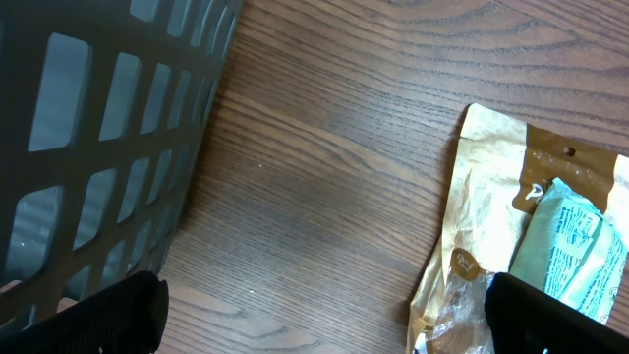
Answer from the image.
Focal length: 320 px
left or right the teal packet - Right
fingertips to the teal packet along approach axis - 82 millimetres
